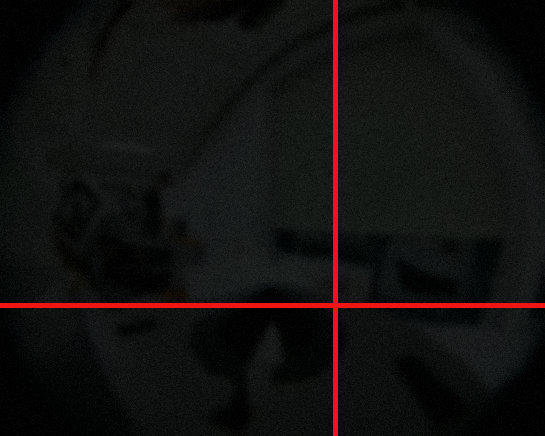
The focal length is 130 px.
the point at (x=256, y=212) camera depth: 38.6in
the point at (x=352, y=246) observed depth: 45.2in
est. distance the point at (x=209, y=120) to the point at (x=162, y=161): 101.0in
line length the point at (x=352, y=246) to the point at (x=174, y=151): 166.6in
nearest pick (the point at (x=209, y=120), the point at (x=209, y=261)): the point at (x=209, y=261)
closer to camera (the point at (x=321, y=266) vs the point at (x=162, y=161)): the point at (x=321, y=266)
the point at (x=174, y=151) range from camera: 103.7in
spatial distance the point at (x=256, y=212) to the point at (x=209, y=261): 19.2in
